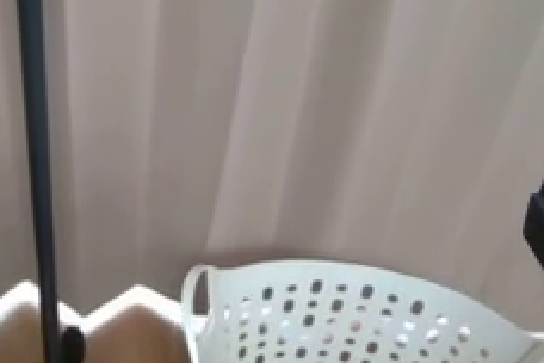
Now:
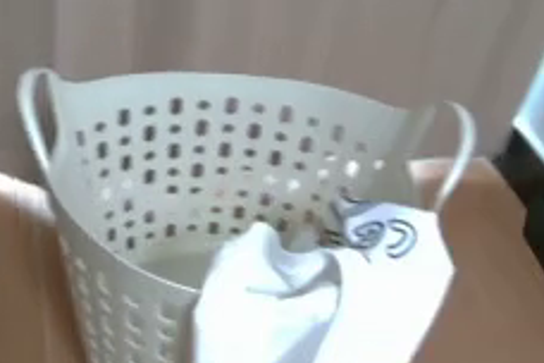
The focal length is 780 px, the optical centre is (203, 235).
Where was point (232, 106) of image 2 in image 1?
[368, 292]
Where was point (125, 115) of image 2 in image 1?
[268, 292]
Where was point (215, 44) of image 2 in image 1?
[359, 216]
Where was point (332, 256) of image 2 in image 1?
out of view
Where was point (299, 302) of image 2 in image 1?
out of view
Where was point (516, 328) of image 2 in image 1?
out of view
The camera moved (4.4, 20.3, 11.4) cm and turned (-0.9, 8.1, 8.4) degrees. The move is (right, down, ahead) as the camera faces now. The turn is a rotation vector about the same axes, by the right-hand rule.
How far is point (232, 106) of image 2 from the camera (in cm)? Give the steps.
Match in image 1: (368, 292)
Lens distortion: small
Corrected for the turn = (368, 292) rotated by (0.9, -8.1, -8.4) degrees = (261, 262)
Shift in y = 262 - 106 = 156 px
Pixels from centre = 262 - 235 = 27 px
Depth = (focal length * move down - pixels from centre * move ahead) / shift = (780 * 20.3 - 27 * 11.4) / 156 = (15834 - 307.8) / 156 = 15526.2 / 156 = 99.5 cm
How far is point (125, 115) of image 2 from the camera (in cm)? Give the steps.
Match in image 1: (268, 292)
Lens distortion: small
Corrected for the turn = (268, 292) rotated by (0.9, -8.1, -8.4) degrees = (165, 278)
Shift in y = 278 - 115 = 163 px
Pixels from centre = 278 - 235 = 43 px
Depth = (focal length * move down - pixels from centre * move ahead) / shift = (780 * 20.3 - 43 * 11.4) / 163 = (15834 - 490.2) / 163 = 15343.8 / 163 = 94.1 cm
